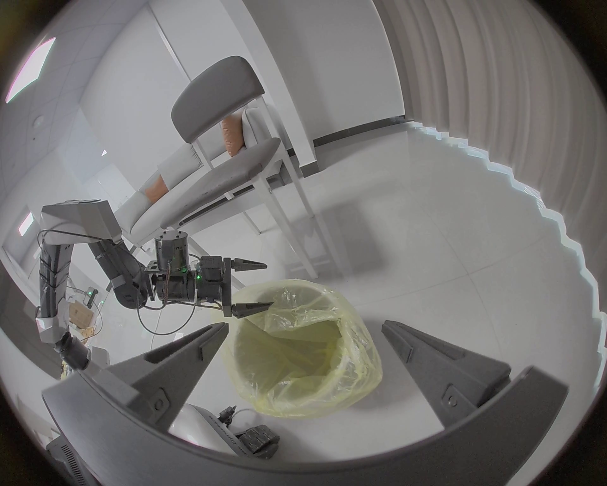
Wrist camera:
What's the depth to the point at (340, 285)?
21.3 inches
What's the depth to the point at (413, 160)?
34.1 inches
What's the depth to the point at (346, 193)?
34.8 inches
What's the depth to the point at (431, 161)?
31.3 inches
What's the depth to the point at (332, 188)?
38.2 inches
What's the depth to the point at (186, 109)?
17.4 inches
